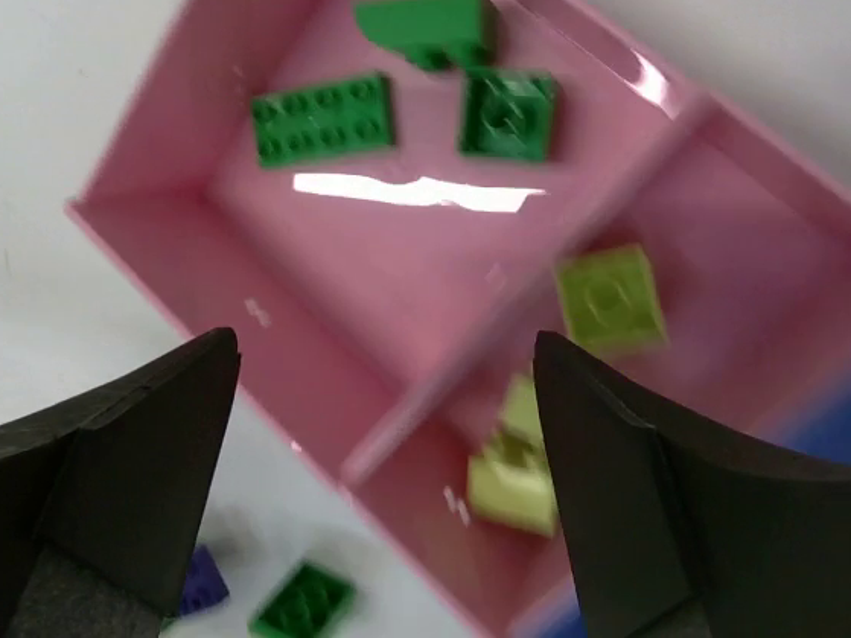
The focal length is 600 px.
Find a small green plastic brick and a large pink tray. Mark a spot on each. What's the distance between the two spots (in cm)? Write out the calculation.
Small green plastic brick: pixel (337, 119), depth ≈ 25.0 cm
Large pink tray: pixel (384, 288), depth ≈ 26.2 cm
Gap in the image plane ≈ 7.4 cm
Depth gap = 26.2 − 25.0 = 1.2 cm
Total distance = √(gap in the image plane² + depth gap²) = √(7.4² + 1.2²) = 7.5 cm
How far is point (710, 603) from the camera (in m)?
0.07
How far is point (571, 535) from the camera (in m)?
0.11
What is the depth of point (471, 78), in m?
0.21
